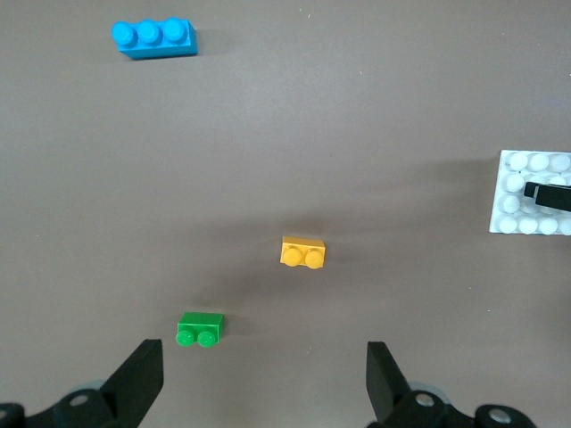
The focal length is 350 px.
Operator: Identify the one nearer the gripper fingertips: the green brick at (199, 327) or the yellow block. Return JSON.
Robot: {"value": "yellow block"}
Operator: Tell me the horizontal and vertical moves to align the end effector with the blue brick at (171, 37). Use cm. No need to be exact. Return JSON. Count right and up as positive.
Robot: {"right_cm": -14, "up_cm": 26}
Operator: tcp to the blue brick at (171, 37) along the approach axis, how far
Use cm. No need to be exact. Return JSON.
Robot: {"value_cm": 29}
